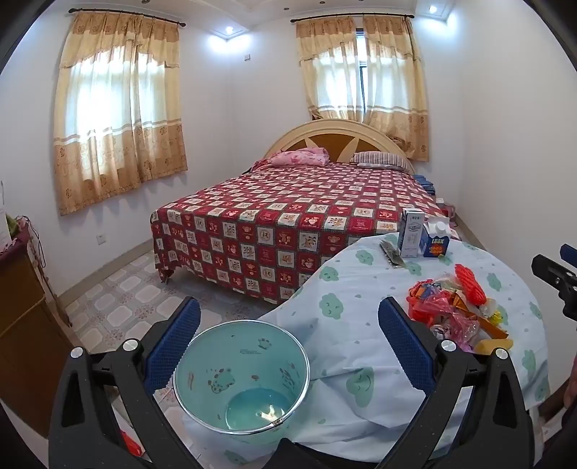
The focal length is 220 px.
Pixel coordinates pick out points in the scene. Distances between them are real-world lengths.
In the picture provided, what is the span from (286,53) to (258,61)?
17.49 inches

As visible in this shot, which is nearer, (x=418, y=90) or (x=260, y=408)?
(x=260, y=408)

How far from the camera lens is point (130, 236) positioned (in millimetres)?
1825

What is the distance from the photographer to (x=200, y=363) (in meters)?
0.35

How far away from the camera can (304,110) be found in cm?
255.9

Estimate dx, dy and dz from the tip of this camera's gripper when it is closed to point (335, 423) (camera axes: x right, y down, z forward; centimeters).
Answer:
(6.6, 22.7, 9.6)

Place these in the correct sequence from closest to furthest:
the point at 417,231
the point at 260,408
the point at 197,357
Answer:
the point at 197,357 < the point at 260,408 < the point at 417,231

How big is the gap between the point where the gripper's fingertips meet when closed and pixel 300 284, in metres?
0.89

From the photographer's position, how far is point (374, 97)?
216.6cm

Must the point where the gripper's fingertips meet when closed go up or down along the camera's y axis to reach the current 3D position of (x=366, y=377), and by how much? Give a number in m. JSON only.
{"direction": "down", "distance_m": 0.162}

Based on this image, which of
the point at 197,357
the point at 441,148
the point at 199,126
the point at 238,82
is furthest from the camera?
the point at 238,82

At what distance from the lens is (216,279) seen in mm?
1246

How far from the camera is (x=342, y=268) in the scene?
52.2 cm

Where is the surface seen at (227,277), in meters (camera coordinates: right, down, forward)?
(-0.344, 0.221, 1.193)

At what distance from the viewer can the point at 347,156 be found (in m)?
2.56

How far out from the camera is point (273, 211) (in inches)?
38.58

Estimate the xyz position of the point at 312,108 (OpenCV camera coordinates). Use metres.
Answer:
(0.293, -1.635, 2.481)

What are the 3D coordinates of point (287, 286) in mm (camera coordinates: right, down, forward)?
(-7, 232, 1035)

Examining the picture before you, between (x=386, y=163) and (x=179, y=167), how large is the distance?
2280 mm

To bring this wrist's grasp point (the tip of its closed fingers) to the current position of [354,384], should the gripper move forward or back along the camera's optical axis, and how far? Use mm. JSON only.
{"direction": "forward", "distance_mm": 126}

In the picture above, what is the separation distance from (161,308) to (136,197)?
1246 mm

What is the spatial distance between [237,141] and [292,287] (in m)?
2.72

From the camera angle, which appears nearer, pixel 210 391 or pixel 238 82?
pixel 210 391

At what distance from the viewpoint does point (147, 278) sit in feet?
5.18

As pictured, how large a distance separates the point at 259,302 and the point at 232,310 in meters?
0.17

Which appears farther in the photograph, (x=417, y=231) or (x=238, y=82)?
(x=238, y=82)

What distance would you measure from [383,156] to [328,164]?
2.165ft
